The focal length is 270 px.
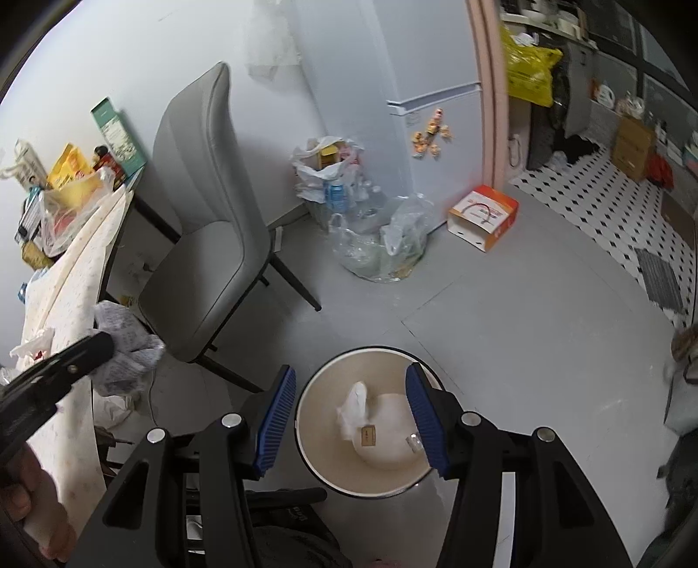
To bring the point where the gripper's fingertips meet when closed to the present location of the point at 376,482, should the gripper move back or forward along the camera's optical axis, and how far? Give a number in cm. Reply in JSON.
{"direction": "forward", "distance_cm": 25.9}

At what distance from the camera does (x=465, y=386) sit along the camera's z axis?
0.738 meters

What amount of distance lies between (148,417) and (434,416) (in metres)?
1.460

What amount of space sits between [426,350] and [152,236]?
4.159 ft

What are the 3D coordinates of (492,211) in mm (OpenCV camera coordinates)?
(575, -354, 925)

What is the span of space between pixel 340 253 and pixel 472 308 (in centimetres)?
50.3

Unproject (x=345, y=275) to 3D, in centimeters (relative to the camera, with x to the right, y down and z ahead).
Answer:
(-1.3, -9.6, 108.2)

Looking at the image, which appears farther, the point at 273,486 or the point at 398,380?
the point at 273,486

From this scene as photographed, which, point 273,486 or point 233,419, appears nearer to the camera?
point 233,419

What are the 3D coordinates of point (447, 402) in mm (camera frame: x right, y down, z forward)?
(35, 36, 85)

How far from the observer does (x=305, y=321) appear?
101.6 centimetres

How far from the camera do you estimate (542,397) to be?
635 mm

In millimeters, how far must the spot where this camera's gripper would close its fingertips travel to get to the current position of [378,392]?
479

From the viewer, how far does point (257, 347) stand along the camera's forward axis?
3.315ft

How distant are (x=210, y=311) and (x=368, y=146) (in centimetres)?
79.7

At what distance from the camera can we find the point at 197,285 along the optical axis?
62.8cm

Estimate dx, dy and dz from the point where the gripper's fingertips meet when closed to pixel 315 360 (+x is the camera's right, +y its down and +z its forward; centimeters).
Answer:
(-12.0, 17.5, 79.2)

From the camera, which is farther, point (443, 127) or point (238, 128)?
point (238, 128)

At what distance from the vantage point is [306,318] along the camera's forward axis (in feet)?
3.357

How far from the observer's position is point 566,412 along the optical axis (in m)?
0.577

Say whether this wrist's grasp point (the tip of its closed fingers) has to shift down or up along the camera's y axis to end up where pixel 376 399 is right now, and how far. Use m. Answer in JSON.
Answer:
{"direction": "down", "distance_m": 0.194}

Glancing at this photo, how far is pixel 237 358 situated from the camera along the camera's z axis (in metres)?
1.004

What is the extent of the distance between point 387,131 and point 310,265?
0.649 m

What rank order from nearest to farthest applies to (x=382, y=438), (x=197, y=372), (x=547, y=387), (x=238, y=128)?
(x=382, y=438)
(x=547, y=387)
(x=238, y=128)
(x=197, y=372)

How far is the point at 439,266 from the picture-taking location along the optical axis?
99.1 centimetres

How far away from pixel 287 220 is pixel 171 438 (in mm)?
1387

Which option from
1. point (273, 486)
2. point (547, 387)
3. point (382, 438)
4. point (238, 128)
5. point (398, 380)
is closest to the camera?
point (398, 380)
